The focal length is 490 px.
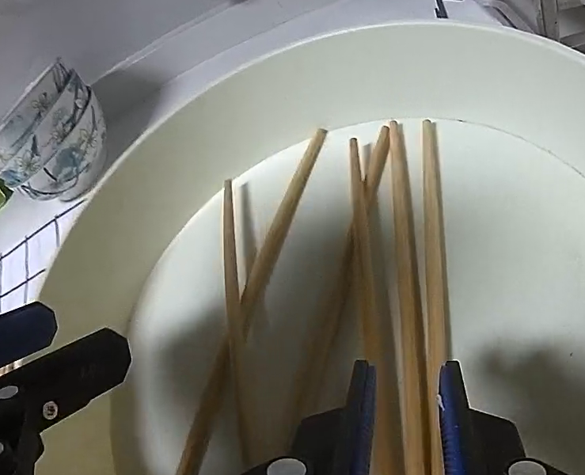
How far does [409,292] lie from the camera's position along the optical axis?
0.634ft

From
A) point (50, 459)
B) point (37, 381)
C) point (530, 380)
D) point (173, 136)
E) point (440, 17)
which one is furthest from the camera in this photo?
point (440, 17)

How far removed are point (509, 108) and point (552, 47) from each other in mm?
46

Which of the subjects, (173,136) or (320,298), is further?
(173,136)

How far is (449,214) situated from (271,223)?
90 mm

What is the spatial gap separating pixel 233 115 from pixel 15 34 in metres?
0.339

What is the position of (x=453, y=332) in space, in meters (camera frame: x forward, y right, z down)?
(0.179, 0.062, 0.037)

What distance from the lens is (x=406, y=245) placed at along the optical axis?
0.207 meters

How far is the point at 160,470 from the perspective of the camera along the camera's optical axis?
0.206 metres

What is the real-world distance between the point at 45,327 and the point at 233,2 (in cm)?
36.1

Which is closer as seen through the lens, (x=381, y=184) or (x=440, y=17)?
(x=381, y=184)

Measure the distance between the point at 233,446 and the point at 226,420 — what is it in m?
0.013

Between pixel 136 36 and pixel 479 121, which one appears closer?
pixel 479 121

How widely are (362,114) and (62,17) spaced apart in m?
0.354

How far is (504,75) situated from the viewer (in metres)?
0.197

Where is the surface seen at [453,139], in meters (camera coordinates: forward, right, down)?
(0.232, 0.079, -0.050)

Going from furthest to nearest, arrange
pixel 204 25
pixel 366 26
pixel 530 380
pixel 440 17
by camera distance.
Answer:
pixel 204 25 → pixel 440 17 → pixel 366 26 → pixel 530 380

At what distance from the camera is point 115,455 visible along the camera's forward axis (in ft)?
0.726

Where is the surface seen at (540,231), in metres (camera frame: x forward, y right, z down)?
(0.185, 0.103, -0.003)

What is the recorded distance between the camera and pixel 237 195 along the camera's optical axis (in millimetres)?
280

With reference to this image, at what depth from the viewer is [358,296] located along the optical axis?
206 mm

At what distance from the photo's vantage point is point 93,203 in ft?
0.814

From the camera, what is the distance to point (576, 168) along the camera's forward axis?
0.189 metres
